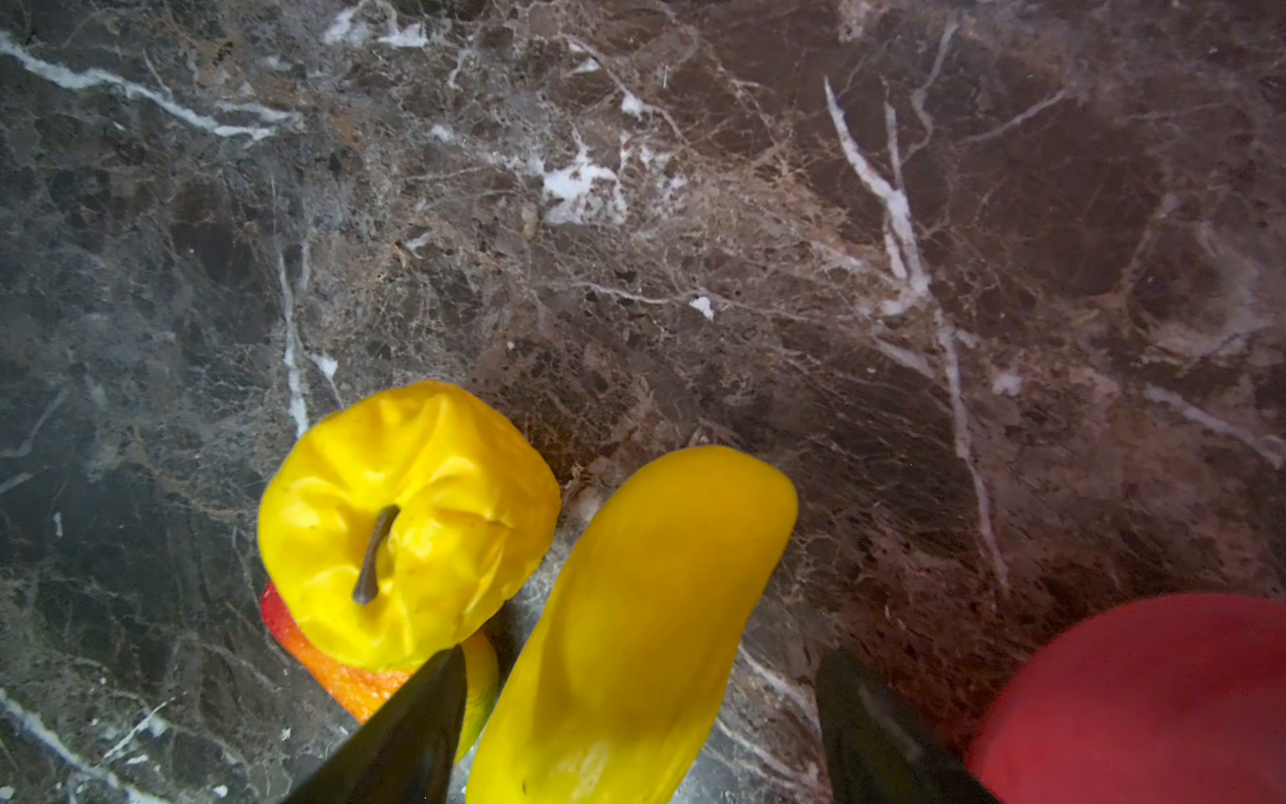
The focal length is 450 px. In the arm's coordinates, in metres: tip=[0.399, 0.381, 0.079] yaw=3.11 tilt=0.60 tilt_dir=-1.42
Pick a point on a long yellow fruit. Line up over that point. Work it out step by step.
Long yellow fruit: at (600, 724)
Spot straight below the gripper: (636, 657)
Offset right in the picture ≈ -0.008 m
Offset up in the picture ≈ -0.012 m
Picture right, in the arm's axes = (cos(yaw), sin(yaw)) = (cos(3.11), sin(3.11)) = (-1.000, 0.032)
Picture up, in the arm's axes = (-sin(yaw), cos(yaw)) = (-0.032, -1.000)
Move = offset right × picture right + offset up × picture up = -0.008 × (-1.000, 0.032) + (-0.012) × (-0.032, -1.000) = (0.008, 0.012) m
New position = tip + move = (0.399, 0.381) + (0.008, 0.012) = (0.407, 0.393) m
Distance to move = √(0.008² + 0.012²) = 0.014 m
Lined up to begin with (within 0.02 m)? 0.014 < 0.02, so yes
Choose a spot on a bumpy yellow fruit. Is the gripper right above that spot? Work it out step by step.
Bumpy yellow fruit: at (408, 509)
Spot straight below the gripper: (636, 657)
Offset right in the picture ≈ -0.047 m
Offset up in the picture ≈ 0.031 m
Picture right, in the arm's axes = (cos(yaw), sin(yaw)) = (cos(3.11), sin(3.11)) = (-1.000, 0.032)
Picture up, in the arm's axes = (-sin(yaw), cos(yaw)) = (-0.032, -1.000)
Move = offset right × picture right + offset up × picture up = -0.047 × (-1.000, 0.032) + 0.031 × (-0.032, -1.000) = (0.046, -0.033) m
New position = tip + move = (0.399, 0.381) + (0.046, -0.033) = (0.445, 0.348) m
Distance to move = √(0.046² + (-0.033)²) = 0.057 m
Lined up (within 0.02 m)? 0.057 ≥ 0.02, so no
